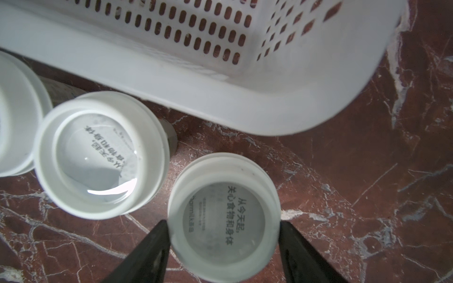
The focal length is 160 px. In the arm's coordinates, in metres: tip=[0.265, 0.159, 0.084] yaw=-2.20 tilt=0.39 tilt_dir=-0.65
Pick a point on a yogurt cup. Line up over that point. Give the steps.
Yogurt cup: at (224, 202)
Spot straight below the gripper: (223, 226)
Offset right in the image ≈ -0.001 m
Offset up in the image ≈ 0.014 m
Image right, in the arm's axes = (cos(yaw), sin(yaw)) = (cos(-2.20), sin(-2.20)) = (-0.589, -0.808)
Image up, in the arm's axes = (-sin(yaw), cos(yaw)) = (0.808, -0.589)
Move = offset right × image right + offset up × image up = -0.001 × (-0.589, -0.808) + 0.014 × (0.808, -0.589) = (0.012, -0.007) m
New position = tip + move = (0.265, 0.159) + (0.012, -0.007) = (0.277, 0.152) m
Distance to move = √(0.012² + (-0.007)²) = 0.014 m
Lined up already (within 0.02 m)? 0.014 < 0.02, so yes
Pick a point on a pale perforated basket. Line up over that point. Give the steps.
Pale perforated basket: at (214, 39)
Spot straight below the gripper: (223, 226)
Offset right in the image ≈ -0.009 m
Offset up in the image ≈ 0.132 m
Image right, in the arm's axes = (cos(yaw), sin(yaw)) = (cos(-2.20), sin(-2.20)) = (-0.589, -0.808)
Image up, in the arm's axes = (-sin(yaw), cos(yaw)) = (0.808, -0.589)
Move = offset right × image right + offset up × image up = -0.009 × (-0.589, -0.808) + 0.132 × (0.808, -0.589) = (0.112, -0.070) m
New position = tip + move = (0.265, 0.159) + (0.112, -0.070) = (0.377, 0.089) m
Distance to move = √(0.112² + (-0.070)²) = 0.132 m
Lined up already (within 0.02 m)? 0.132 ≥ 0.02, so no
